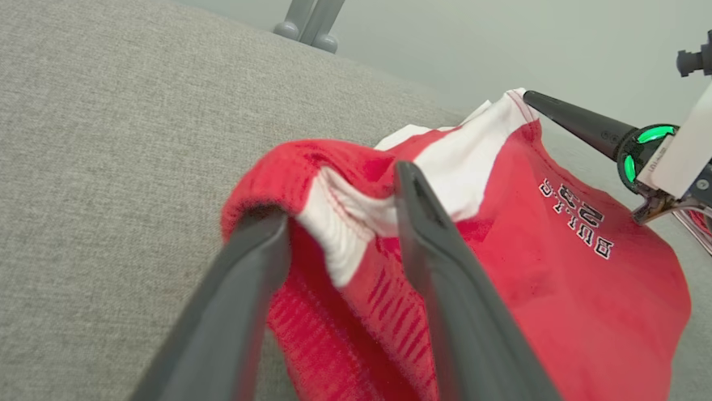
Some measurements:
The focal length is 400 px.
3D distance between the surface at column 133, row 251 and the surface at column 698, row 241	51.3 centimetres
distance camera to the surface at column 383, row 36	63.9 centimetres
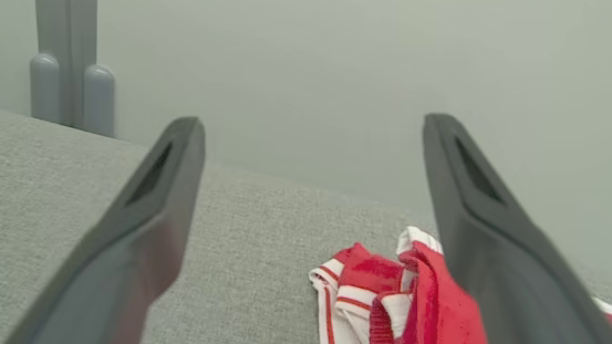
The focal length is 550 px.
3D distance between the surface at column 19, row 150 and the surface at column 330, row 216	21.7 centimetres
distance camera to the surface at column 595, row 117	65.6 centimetres
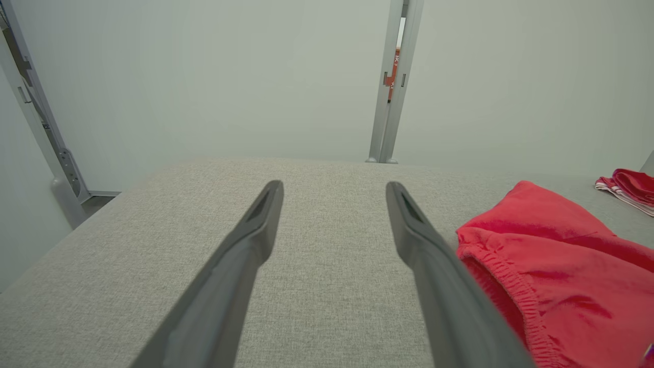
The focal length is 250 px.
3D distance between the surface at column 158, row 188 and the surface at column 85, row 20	61.2 centimetres
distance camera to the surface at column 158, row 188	37.7 centimetres
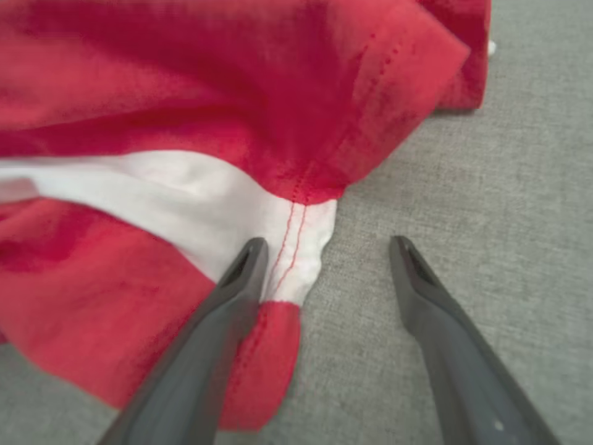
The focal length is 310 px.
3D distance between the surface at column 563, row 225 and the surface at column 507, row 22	14.4 centimetres
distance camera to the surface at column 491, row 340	8.1 centimetres
